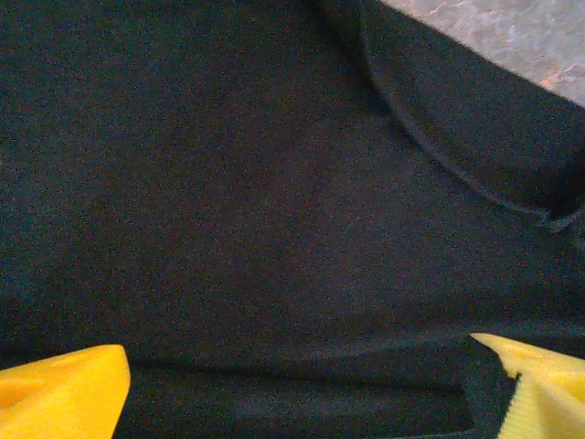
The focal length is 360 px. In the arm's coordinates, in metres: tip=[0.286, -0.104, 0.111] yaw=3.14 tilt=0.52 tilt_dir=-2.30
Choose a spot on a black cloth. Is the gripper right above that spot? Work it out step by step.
Black cloth: pixel (293, 189)
Going straight down, the gripper lands at: (227, 276)
Gap right in the image: about 0.037 m
Gap up in the image: about 0.044 m
Image right, in the arm's axes = (cos(yaw), sin(yaw)) = (cos(3.14), sin(3.14)) = (-1.000, 0.002)
Image up, in the arm's axes = (-sin(yaw), cos(yaw)) = (-0.002, -1.000)
Move = gap right * image right + gap up * image up = 0.037 * (-1.000, 0.002) + 0.044 * (-0.002, -1.000) = (-0.037, -0.044) m
Target = tip + move = (0.286, -0.104) + (-0.037, -0.044) = (0.249, -0.148) m
Distance to move = sqrt((-0.037)^2 + (-0.044)^2) = 0.057 m
Lined up (within 0.02 m)? 0.057 >= 0.02, so no
